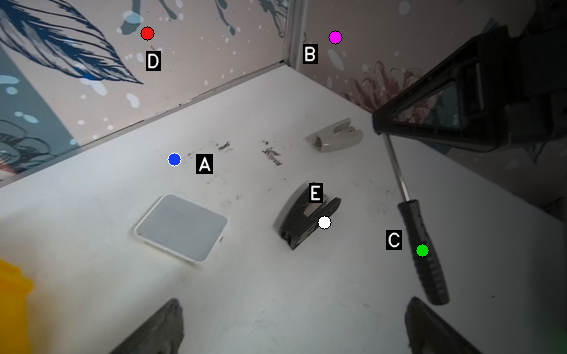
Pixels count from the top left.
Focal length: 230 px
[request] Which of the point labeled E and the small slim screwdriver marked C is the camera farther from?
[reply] the point labeled E
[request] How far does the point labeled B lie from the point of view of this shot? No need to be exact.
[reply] 60 centimetres
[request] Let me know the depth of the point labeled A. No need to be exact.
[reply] 40 centimetres
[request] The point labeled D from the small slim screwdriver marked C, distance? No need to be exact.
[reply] 52 centimetres
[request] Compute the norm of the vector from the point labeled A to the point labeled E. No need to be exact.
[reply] 27 centimetres
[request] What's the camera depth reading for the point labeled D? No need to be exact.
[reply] 42 centimetres
